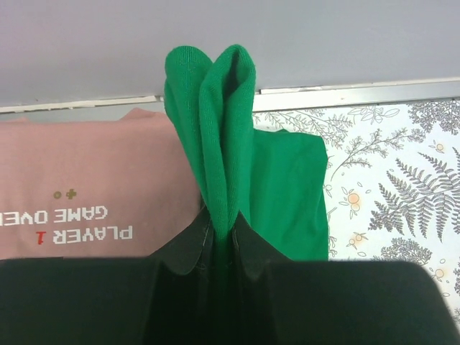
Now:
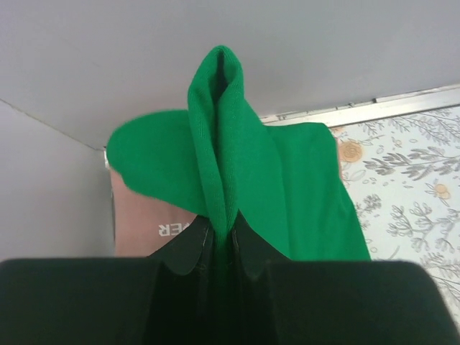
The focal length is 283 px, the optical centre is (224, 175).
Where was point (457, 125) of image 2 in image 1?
[327, 127]
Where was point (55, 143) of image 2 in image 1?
out of view
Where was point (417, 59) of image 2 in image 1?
[288, 53]
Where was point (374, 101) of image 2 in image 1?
[259, 92]
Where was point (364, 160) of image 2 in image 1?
hidden
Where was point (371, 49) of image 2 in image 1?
[234, 34]
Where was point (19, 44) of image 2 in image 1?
out of view
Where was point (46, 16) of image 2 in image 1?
out of view
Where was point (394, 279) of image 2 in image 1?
on the gripper
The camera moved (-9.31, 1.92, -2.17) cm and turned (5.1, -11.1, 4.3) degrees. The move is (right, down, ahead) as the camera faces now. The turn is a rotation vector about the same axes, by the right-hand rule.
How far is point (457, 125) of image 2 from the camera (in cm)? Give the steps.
Same point in image 1: (327, 127)
Lens distortion: small
With the camera's turn undone = (327, 127) rotated by (-5.1, 11.1, -4.3) degrees = (389, 139)
Shift in x = 389 − 457 = -68 px
Pixels from centre = 389 − 224 = 165 px
Depth = (focal length × move right − pixels from centre × move ahead) ÷ shift = (283 × (-9.31) − 165 × (-2.17)) ÷ (-68) = (-2634.73 − (-358.05)) ÷ (-68) = -2276.68 ÷ (-68) = 33.5 cm
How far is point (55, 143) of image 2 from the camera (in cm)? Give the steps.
Same point in image 1: out of view, so can't triangulate
Estimated depth ≈ 32.7 cm
